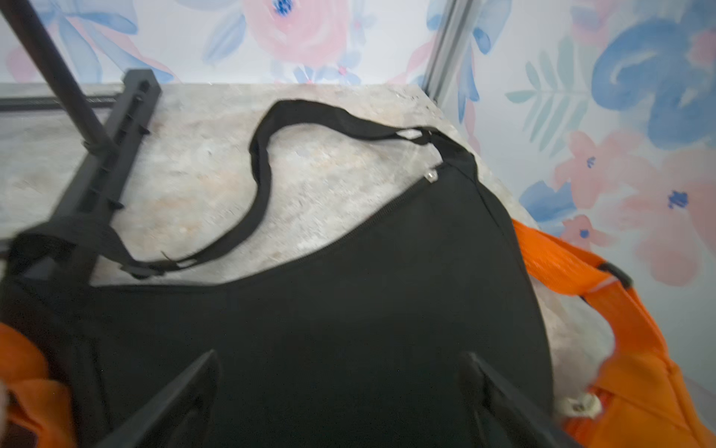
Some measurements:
(1) Could you work out how far sideways the hand needs to shift to line up with the black buckle at column 605, row 266? Use a full sentence.
Solution: The horizontal offset in the image from the tool tip to the black buckle at column 605, row 266 is 163 millimetres right.
(2) I need the distance from the fingertips to the black bag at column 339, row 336. Use a full sentence.
Solution: The straight-line distance between the gripper tips and the black bag is 49 millimetres.
(3) Compute the distance along the gripper's forward axis from the finger tips to the black buckle at column 605, row 266. Use a full sentence.
Solution: Looking down the gripper's axis, the fingertips are behind the black buckle at column 605, row 266 by 68 millimetres.
